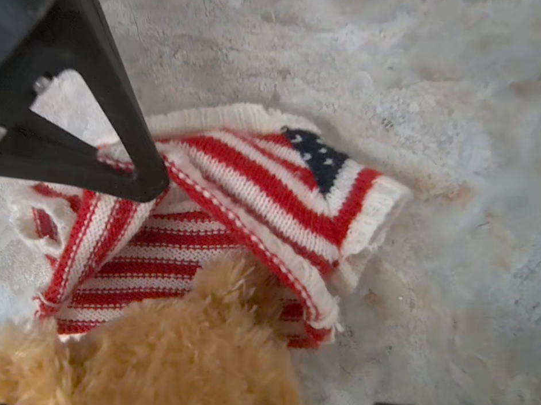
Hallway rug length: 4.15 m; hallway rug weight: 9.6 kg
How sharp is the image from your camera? It's a little soft, with fine detail smoothed away in places.
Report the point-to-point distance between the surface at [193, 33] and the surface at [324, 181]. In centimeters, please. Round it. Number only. 12
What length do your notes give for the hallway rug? 4.15 m
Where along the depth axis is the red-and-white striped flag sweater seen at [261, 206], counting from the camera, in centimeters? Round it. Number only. 16
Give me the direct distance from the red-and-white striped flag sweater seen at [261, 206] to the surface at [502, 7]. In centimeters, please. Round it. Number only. 17
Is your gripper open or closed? I can't tell, because not enough of the gripper is in view.
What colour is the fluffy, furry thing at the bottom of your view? Golden tan
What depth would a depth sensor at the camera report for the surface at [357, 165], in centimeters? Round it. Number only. 18
